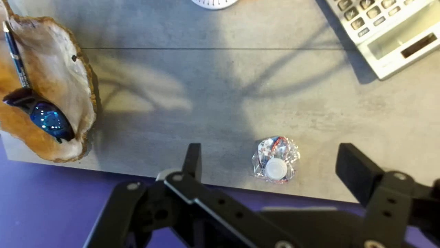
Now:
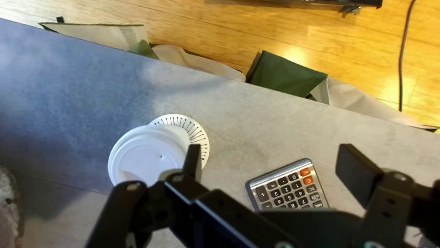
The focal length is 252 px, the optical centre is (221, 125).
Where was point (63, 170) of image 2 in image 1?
[116, 33]
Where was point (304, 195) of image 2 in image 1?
out of view
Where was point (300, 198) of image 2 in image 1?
out of view
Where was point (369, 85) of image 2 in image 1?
out of view
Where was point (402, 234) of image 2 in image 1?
on the gripper
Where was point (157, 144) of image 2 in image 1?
out of view
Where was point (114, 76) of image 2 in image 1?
out of view
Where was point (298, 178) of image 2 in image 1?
out of view
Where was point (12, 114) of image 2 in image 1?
out of view
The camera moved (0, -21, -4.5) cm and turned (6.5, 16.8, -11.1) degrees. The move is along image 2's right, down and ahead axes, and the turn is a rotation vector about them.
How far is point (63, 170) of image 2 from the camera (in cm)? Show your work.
Same point in image 1: (116, 33)
Lens distortion: small
With the camera's turn undone = (116, 33) rotated by (-6.5, -16.8, 11.1) degrees = (43, 23)
Parallax in y = 23 - 170 = -147 px
Pixels from centre = 23 - 125 = -102 px
Depth = (focal length * move down - pixels from centre * move ahead) / parallax = (252 * (-21) - (-102) * (-4.5)) / (-147) = (-5292 - 459) / (-147) = -5751 / (-147) = 39.1 cm
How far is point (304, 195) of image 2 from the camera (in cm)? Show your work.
Same point in image 1: out of view, so can't triangulate
Depth ≈ 38.9 cm
